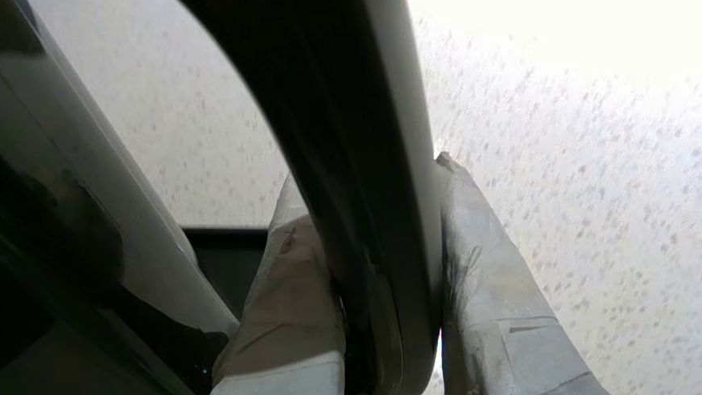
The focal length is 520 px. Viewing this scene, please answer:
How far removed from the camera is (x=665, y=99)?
0.343m

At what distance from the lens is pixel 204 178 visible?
13.17 inches

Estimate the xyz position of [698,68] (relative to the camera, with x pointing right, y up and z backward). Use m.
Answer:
(0.234, 0.087, -0.355)

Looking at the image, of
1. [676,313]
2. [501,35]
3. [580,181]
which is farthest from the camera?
[501,35]

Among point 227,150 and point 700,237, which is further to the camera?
point 227,150

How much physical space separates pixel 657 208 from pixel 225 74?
0.301 metres

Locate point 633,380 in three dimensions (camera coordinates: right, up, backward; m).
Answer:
(0.135, -0.088, -0.246)

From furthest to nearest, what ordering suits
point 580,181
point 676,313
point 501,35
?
point 501,35 → point 580,181 → point 676,313

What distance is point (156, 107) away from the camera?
0.376 meters

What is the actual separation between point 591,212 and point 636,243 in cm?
2.8

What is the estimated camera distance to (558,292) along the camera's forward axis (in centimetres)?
27.3

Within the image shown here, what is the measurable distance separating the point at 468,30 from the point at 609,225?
18.5 cm

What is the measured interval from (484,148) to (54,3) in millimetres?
399

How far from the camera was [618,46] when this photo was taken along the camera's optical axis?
374 mm

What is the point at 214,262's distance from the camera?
11.64 inches

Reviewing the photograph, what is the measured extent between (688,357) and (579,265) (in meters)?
0.065

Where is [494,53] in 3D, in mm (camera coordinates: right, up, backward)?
(104, 104, -381)

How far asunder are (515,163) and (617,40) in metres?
0.139

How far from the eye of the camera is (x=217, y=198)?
1.065 ft

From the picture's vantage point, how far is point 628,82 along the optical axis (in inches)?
13.96

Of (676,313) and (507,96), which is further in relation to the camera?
(507,96)

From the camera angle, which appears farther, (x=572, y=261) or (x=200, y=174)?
(x=200, y=174)

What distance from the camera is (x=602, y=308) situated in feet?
0.876
